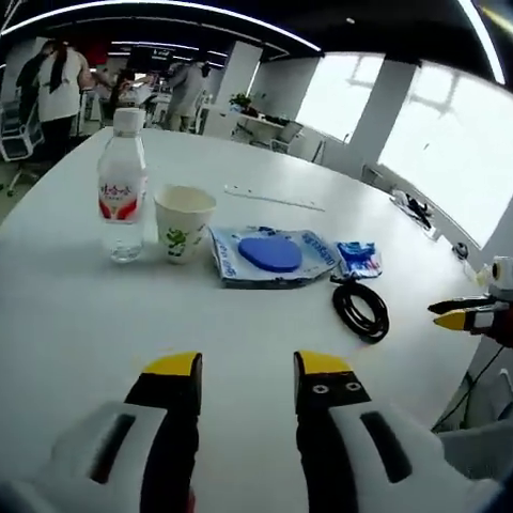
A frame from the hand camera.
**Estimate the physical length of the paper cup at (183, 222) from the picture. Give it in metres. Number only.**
0.091

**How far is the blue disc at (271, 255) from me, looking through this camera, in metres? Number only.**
0.334

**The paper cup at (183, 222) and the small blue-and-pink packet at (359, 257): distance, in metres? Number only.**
0.350

